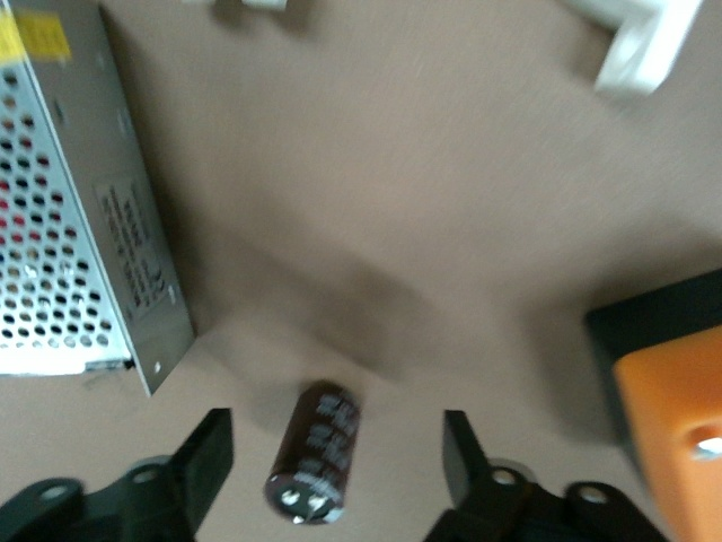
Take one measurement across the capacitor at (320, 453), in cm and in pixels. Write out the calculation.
True span ≈ 2.6 cm
Endpoints: (280, 446), (351, 459)
Span in pixels = √((351 - 280)² + (459 - 446)²) = 72 px
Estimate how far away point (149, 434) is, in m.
0.207
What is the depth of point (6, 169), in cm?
12.0
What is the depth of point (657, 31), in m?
0.111
